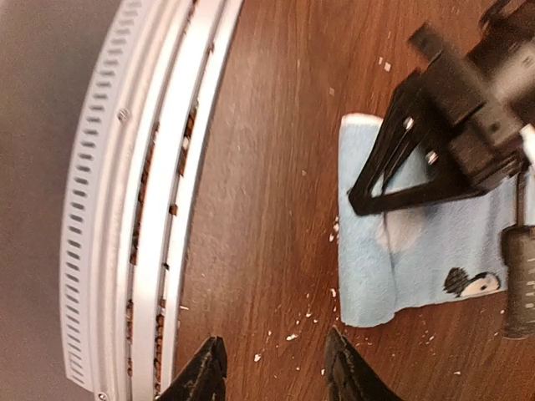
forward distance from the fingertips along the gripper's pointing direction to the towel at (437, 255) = 7.6 cm
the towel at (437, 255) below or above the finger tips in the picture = Above
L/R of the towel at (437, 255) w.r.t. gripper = Right
